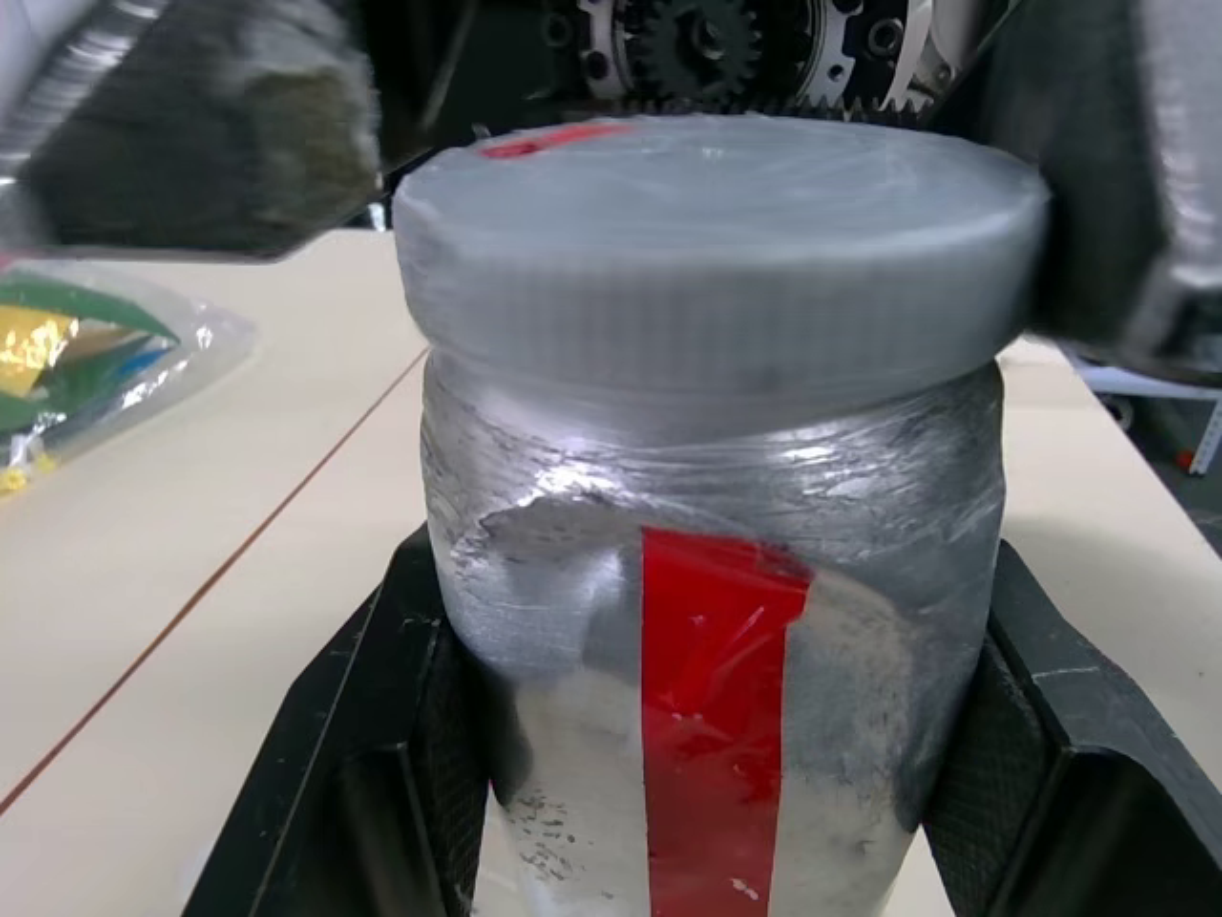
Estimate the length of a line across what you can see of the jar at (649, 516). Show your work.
Real size ≈ 4.8 cm
Edge pixels: (428, 516), (999, 516)
Size in pixels = 999 - 428 = 571 px
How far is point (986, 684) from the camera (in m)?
0.063
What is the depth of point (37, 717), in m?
0.205
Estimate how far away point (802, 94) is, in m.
0.094
